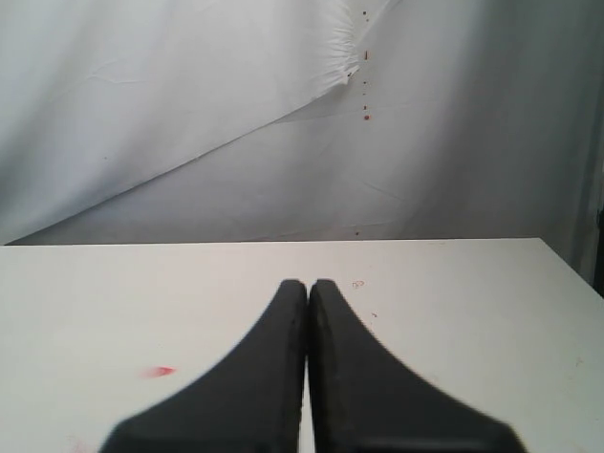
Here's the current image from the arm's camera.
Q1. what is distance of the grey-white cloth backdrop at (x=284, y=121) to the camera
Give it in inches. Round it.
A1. The depth is 36 inches.

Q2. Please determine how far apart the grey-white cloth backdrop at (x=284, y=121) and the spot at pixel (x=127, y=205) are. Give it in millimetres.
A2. Around 372 millimetres, point to point.

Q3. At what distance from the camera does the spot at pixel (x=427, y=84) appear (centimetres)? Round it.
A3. The camera is 90 centimetres from the spot at pixel (x=427, y=84).

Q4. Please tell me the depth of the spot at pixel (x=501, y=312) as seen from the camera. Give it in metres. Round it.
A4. Close to 0.54 metres.

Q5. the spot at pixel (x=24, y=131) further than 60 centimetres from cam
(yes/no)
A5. yes

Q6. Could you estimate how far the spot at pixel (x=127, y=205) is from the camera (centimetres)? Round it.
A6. The depth is 98 centimetres.

